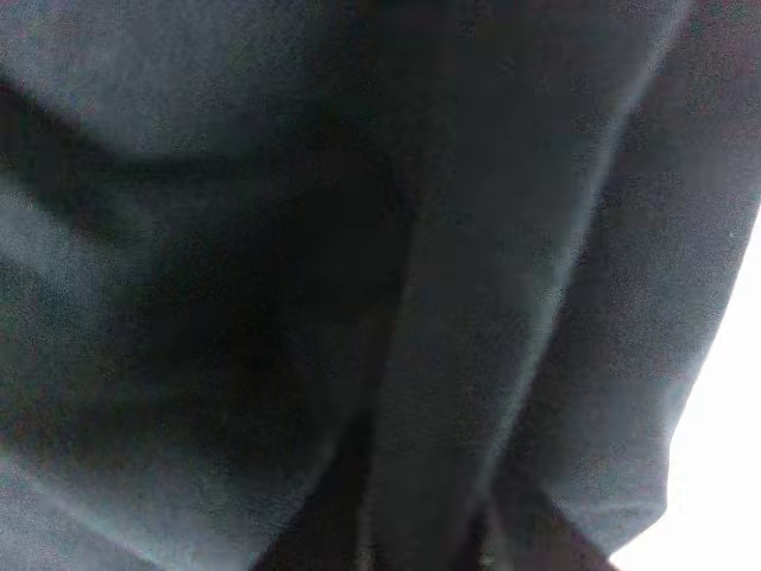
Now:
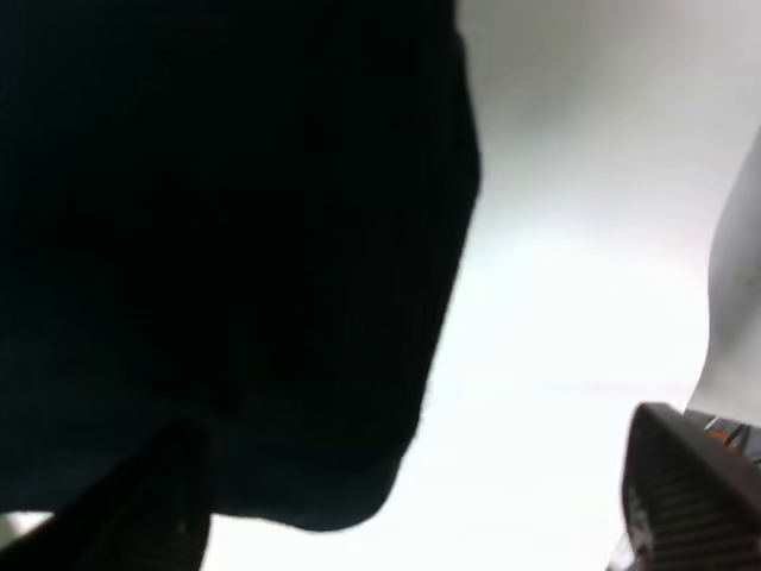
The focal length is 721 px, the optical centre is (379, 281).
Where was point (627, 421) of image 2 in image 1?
out of view
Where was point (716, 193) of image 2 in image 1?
out of view
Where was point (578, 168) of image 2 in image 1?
out of view
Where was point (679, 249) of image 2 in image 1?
out of view
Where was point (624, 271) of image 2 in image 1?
out of view
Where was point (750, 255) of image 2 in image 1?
out of view
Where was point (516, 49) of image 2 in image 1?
out of view
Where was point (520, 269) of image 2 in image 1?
out of view
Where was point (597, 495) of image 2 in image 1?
out of view
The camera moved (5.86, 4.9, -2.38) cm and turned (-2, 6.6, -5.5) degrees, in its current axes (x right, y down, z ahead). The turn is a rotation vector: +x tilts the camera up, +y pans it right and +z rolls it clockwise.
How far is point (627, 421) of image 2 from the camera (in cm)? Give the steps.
Same point in image 1: out of view, so can't triangulate
Depth: about 25.5 cm
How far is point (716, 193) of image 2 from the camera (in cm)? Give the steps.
Same point in image 1: out of view, so can't triangulate
Depth: about 23.4 cm
